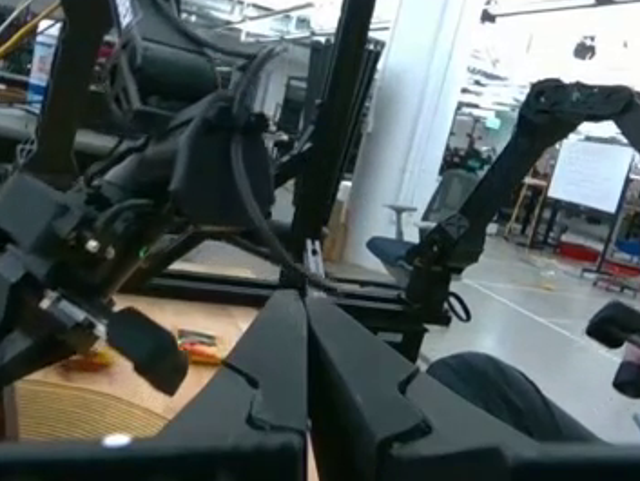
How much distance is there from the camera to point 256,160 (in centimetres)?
33.5

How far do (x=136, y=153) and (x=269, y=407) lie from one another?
307 millimetres

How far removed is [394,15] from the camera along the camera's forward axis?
12.448ft

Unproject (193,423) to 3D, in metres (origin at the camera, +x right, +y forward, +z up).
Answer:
(-0.013, 0.060, -0.019)

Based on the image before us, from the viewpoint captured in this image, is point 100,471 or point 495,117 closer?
point 100,471

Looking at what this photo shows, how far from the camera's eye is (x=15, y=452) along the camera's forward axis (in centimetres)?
3.4

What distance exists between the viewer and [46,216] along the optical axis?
0.335 meters

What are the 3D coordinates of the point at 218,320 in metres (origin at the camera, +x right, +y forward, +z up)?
(-0.124, 0.708, -0.096)

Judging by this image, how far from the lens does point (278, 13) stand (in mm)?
4581

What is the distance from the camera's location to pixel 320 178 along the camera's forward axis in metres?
0.797

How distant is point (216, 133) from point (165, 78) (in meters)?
0.069

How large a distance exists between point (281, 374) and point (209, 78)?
0.329m

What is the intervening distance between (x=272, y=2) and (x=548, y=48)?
2.180 metres

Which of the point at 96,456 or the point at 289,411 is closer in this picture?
the point at 96,456

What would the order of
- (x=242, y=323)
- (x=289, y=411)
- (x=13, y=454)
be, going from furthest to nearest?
(x=242, y=323) → (x=289, y=411) → (x=13, y=454)

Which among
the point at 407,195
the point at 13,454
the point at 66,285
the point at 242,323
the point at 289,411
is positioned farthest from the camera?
the point at 407,195

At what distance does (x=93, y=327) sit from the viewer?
1.111 feet

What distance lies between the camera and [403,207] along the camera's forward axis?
12.607ft

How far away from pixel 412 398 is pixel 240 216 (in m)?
0.276

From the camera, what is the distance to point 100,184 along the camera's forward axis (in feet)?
1.128

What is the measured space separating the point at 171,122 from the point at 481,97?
4907 mm

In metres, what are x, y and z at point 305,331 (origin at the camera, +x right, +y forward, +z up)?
(-0.002, 0.089, -0.013)

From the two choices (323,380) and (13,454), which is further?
(323,380)
